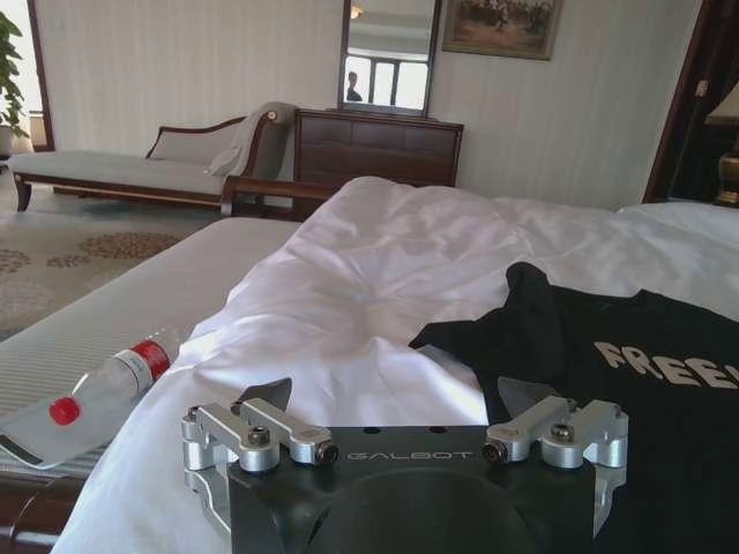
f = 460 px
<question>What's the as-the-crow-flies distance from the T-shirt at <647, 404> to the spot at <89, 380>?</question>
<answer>About 65 centimeters.</answer>
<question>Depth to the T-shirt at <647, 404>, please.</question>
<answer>About 45 centimeters.</answer>
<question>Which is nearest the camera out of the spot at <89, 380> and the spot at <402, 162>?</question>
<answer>The spot at <89, 380>.</answer>
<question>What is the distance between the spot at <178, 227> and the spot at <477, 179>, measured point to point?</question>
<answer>About 229 centimeters.</answer>
